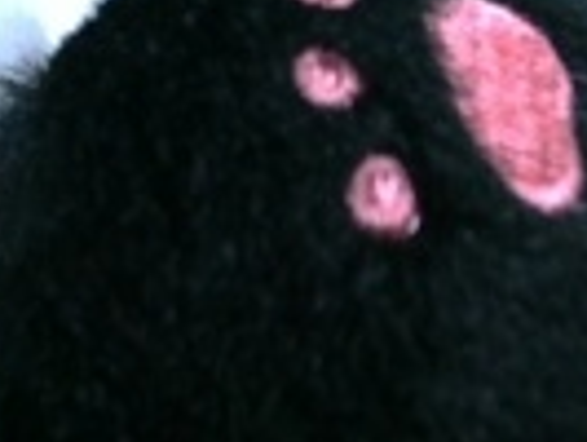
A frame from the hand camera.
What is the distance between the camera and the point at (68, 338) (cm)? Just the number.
6.3
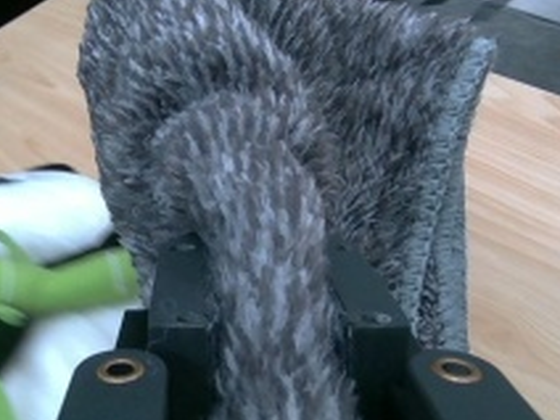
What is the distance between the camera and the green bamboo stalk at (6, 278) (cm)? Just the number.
21.1
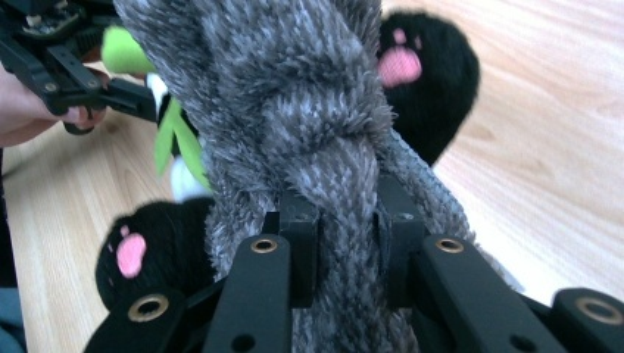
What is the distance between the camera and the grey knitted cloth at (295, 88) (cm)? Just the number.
8.1
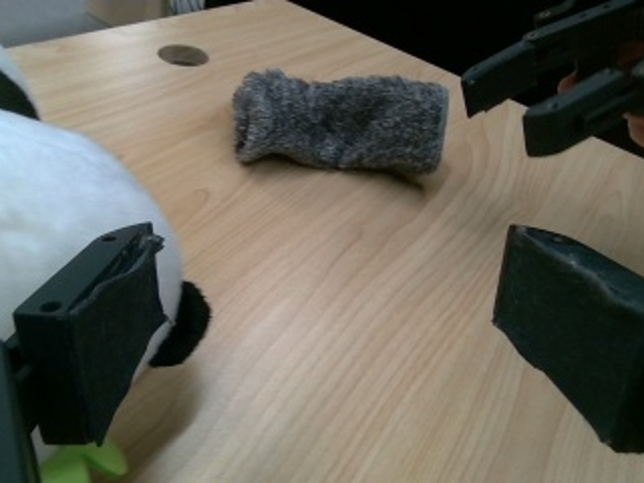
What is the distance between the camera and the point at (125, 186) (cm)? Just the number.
13.9
